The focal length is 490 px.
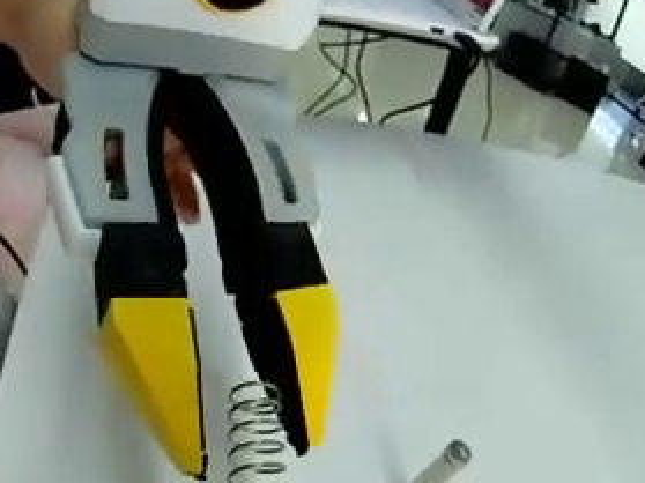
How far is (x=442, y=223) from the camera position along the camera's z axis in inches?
16.89

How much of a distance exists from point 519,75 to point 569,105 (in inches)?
25.80

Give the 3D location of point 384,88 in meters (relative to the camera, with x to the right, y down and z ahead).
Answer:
(0.399, -0.932, 2.897)

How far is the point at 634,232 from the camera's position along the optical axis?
0.56 m

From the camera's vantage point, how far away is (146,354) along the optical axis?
4.56 inches

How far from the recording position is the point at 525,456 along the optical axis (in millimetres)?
254

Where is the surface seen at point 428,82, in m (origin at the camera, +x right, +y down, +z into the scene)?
(0.778, -1.134, 3.323)

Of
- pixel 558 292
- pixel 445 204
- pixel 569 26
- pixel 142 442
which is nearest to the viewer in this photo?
pixel 142 442

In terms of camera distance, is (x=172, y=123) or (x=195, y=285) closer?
(x=172, y=123)

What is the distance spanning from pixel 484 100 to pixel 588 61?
197.8 cm

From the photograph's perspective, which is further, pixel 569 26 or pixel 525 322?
pixel 569 26

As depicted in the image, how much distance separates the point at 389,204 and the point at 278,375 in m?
0.31

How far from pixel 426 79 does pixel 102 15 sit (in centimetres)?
349.6

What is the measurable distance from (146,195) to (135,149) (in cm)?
1.6

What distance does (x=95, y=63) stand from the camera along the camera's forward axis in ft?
0.46

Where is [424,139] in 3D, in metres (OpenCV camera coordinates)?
(0.123, -0.122, 0.572)

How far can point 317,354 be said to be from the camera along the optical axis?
141 millimetres

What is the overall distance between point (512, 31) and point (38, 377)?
17.215 feet

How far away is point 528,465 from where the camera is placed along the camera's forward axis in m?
0.25

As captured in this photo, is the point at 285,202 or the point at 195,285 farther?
the point at 195,285

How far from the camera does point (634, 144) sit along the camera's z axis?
4.20 m

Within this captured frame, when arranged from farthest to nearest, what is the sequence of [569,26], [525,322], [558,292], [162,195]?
1. [569,26]
2. [558,292]
3. [525,322]
4. [162,195]

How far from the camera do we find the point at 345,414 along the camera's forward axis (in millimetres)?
249
